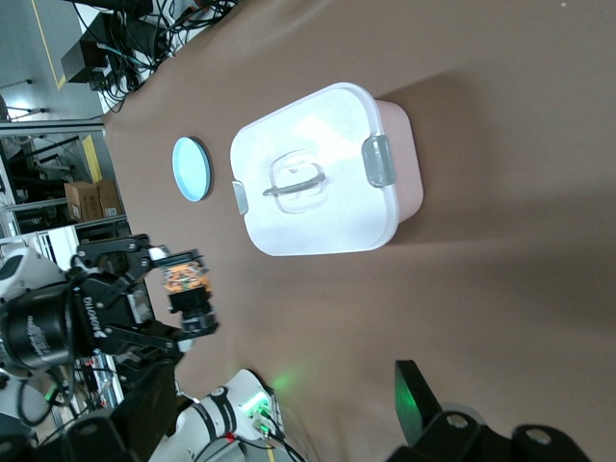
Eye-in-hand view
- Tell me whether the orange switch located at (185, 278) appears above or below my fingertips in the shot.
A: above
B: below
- A: above
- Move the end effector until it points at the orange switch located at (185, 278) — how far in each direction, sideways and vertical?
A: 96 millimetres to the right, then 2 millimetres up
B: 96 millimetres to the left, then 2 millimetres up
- B: 96 millimetres to the left, then 2 millimetres up
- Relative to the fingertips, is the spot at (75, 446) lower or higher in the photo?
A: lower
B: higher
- A: lower
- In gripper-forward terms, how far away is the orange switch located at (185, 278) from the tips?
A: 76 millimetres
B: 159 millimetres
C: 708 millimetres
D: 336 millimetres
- B: 159 millimetres
